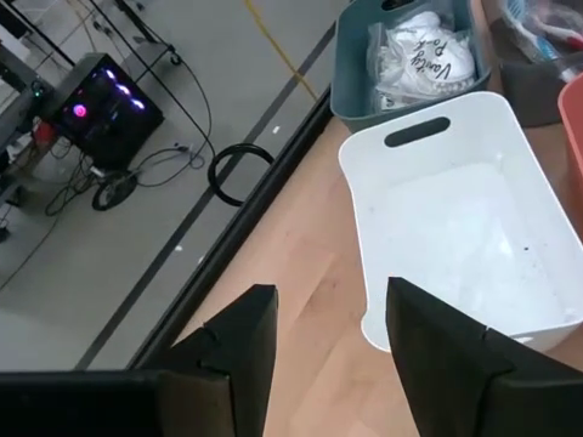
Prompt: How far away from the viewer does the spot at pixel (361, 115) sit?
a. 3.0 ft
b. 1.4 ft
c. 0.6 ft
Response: b

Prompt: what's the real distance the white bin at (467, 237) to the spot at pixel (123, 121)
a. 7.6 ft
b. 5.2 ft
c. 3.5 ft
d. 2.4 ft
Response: a

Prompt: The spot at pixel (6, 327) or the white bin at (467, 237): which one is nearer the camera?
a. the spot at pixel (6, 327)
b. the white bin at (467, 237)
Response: b

